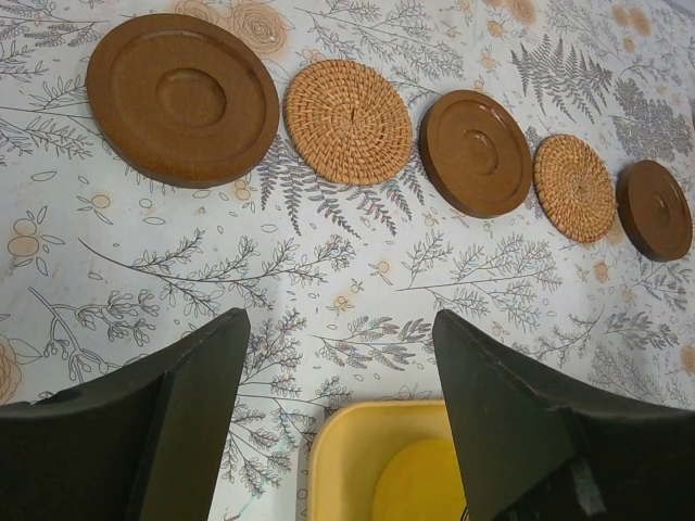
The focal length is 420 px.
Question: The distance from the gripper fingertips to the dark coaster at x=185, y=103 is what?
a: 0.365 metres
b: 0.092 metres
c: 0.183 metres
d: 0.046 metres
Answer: c

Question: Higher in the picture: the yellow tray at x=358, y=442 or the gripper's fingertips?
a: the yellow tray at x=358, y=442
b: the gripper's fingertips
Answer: b

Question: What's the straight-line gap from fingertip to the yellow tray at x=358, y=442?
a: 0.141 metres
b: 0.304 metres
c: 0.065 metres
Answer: a

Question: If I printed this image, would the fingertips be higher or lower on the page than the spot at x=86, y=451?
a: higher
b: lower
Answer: a

